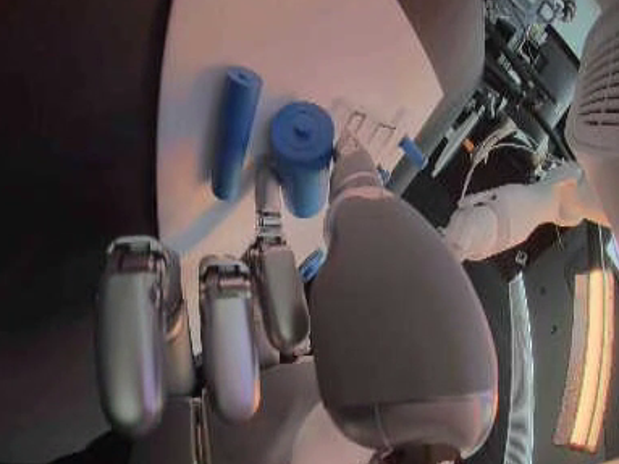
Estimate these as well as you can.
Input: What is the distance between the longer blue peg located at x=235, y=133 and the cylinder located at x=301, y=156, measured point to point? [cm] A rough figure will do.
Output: It comes to 4 cm.
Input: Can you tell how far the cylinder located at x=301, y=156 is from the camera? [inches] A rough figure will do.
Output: Somewhere near 4 in.
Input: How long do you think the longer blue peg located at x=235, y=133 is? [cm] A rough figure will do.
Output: Around 5 cm, longest side.
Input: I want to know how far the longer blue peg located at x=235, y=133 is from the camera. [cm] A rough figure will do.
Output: Its depth is about 8 cm.
